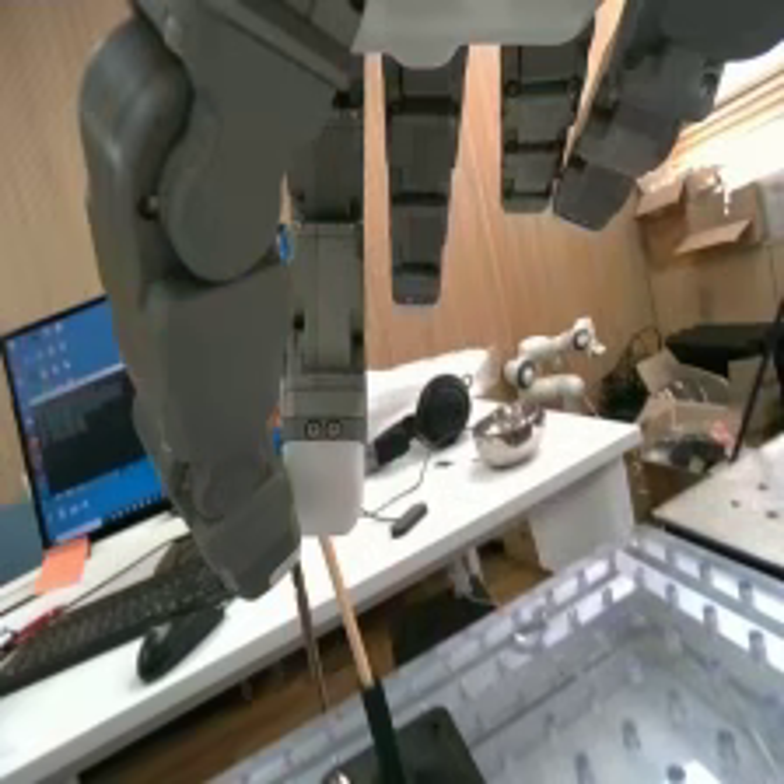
1. what is distance of the shiny metal bowl to the camera
[mm] Roughly is fine.
705 mm
2. What's the minimum gripper opening that fits around the shiny metal bowl, in mm? Roughly is fine.
98 mm
3. Give me the range from the camera to the monitor. [mm] Roughly is fine.
864 mm
